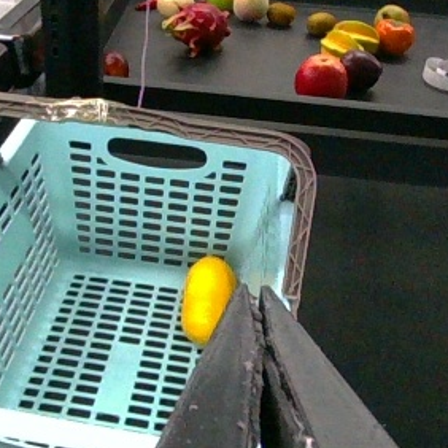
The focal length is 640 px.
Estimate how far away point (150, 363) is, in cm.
65.7
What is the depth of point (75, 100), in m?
0.45
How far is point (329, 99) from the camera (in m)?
1.05
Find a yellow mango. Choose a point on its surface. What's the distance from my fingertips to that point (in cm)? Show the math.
Where the fingertips would meet: at (249, 300), depth: about 10.2 cm
Yellow mango: at (207, 294), depth: about 66.2 cm
Forward = object depth - fingertip depth = 66.2 - 10.2 = 56.0 cm
Right of the fingertips: about 1.3 cm
Down from the fingertips: about 9.5 cm
Straight-line distance = sqrt(forward^2 + right^2 + down^2) = sqrt(56.0^2 + 1.3^2 + 9.5^2) = 56.8 cm
